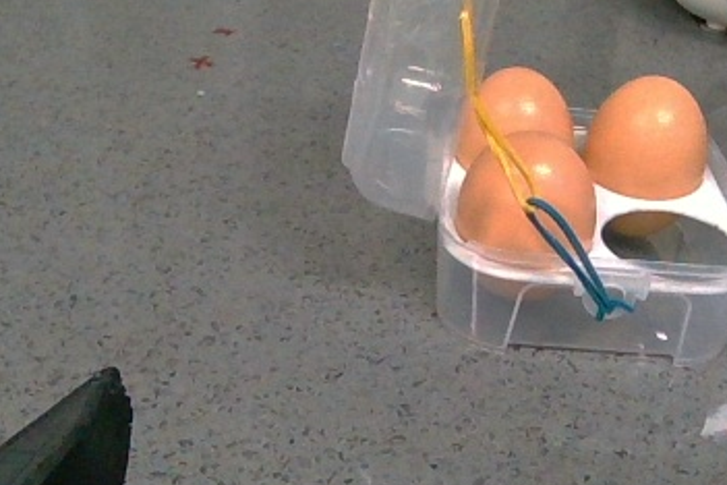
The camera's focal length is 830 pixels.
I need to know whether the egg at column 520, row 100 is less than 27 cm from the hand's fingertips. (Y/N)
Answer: Y.
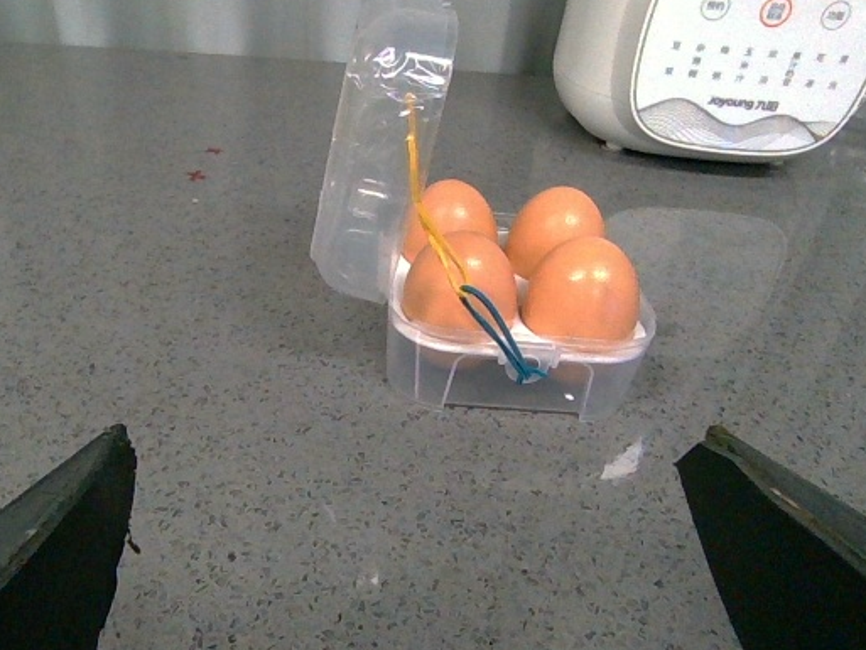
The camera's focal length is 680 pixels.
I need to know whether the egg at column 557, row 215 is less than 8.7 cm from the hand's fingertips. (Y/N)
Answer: N.
